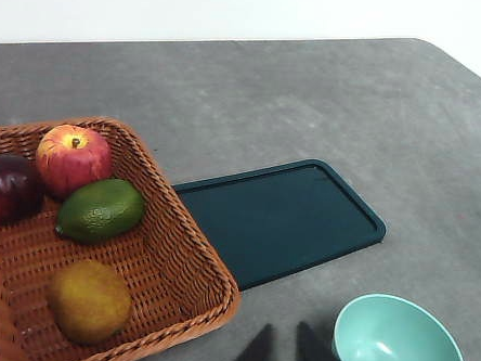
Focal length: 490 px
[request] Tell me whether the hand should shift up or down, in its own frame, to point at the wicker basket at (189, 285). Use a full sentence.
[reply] To aim directly at the wicker basket at (189, 285), the end effector must shift, in its own frame, down.
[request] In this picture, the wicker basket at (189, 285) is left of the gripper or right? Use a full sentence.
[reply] Compared with the jaws, the wicker basket at (189, 285) is off to the left.
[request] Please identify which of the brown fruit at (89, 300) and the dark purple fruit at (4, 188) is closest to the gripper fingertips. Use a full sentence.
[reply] Between the dark purple fruit at (4, 188) and the brown fruit at (89, 300), the end-of-arm tool is nearest to the brown fruit.
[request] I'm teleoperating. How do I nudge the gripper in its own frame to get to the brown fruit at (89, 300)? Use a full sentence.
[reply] In the end effector's own frame, reaching the brown fruit at (89, 300) takes a move of 15.5cm left, 12.3cm down and 23.3cm forward.
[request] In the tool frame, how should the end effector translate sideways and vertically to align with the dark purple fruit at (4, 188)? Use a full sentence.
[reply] The sideways and vertical offset from the gripper's axis to the dark purple fruit at (4, 188) is 25.2cm left and 5.7cm down.
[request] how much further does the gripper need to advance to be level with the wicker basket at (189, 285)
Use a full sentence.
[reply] Projected onto the approach axis, the distance from the fingertips to the wicker basket at (189, 285) comes to 29.5cm.
